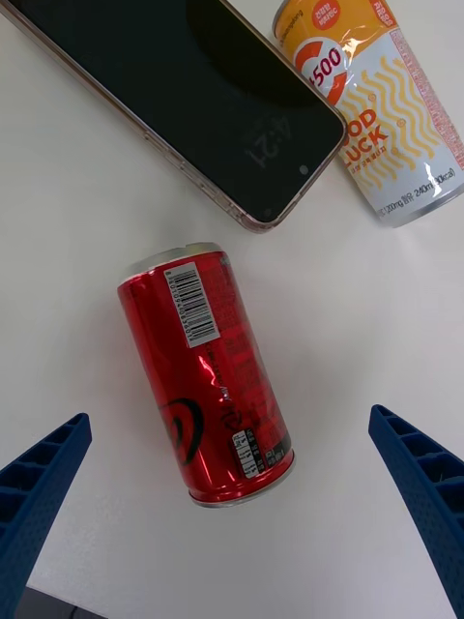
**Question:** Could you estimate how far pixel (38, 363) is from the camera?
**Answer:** Somewhere near 18.3 cm.

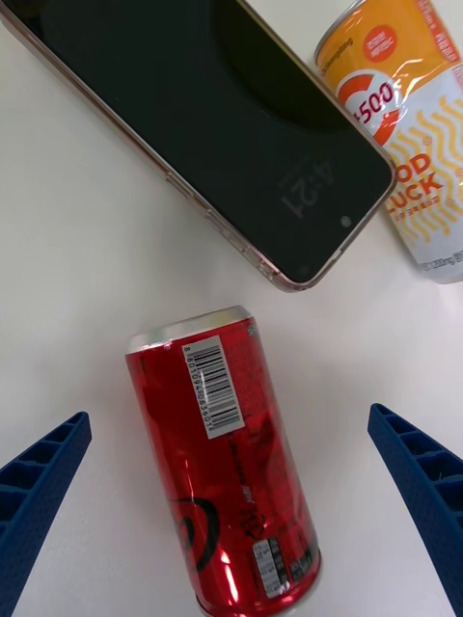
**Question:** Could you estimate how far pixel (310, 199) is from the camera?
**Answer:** Somewhere near 15.5 cm.

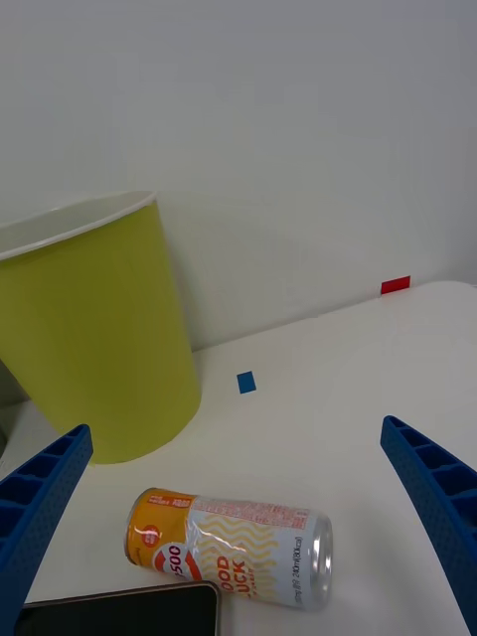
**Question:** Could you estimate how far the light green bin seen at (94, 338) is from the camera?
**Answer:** Somewhere near 31.7 cm.

